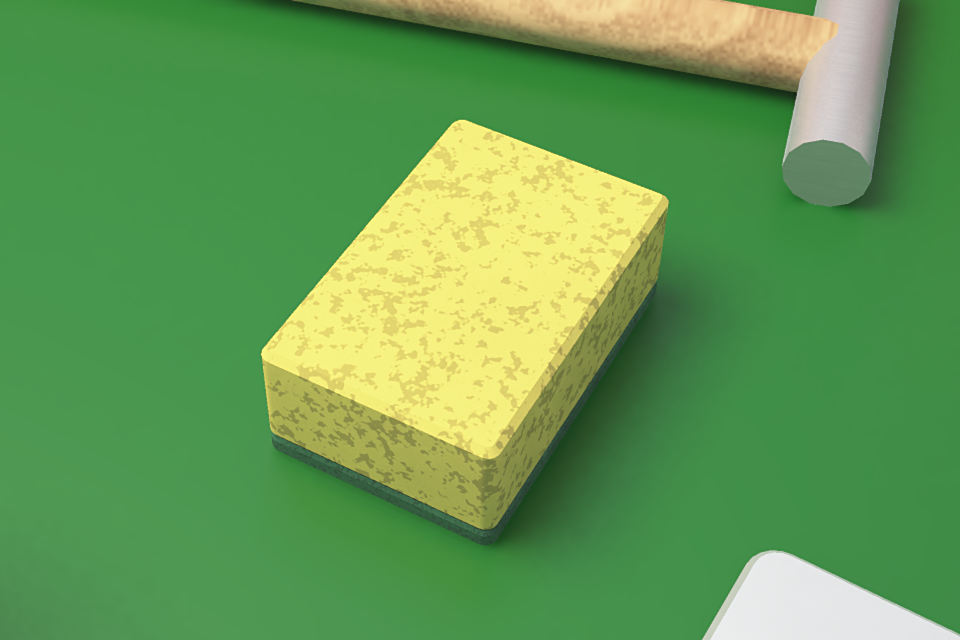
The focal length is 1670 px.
1. If I drew a straight line from the point at (716, 327) to the sponge at (465, 328), how long would it be (millimeters)? A rough figure will do.
91mm.
2. The point at (521, 392) and the point at (716, 327): which one is nearer to the camera?
The point at (521, 392).
3. what depth is the sponge at (465, 328) at
[millimeters] A rough figure will do.
429mm.
4. Which one is closer to the lens, the point at (756, 367) or the point at (859, 601), in this image?
The point at (859, 601).
5. Tell me which of the point at (358, 242) and the point at (441, 65) sits nearer to the lens.
The point at (358, 242).
6. Is the separation between the point at (713, 238) and the camera under 300mm?
No.
7. how far between the point at (713, 238) and the point at (521, 392)
[millimeters] A rough figure will do.
119mm.
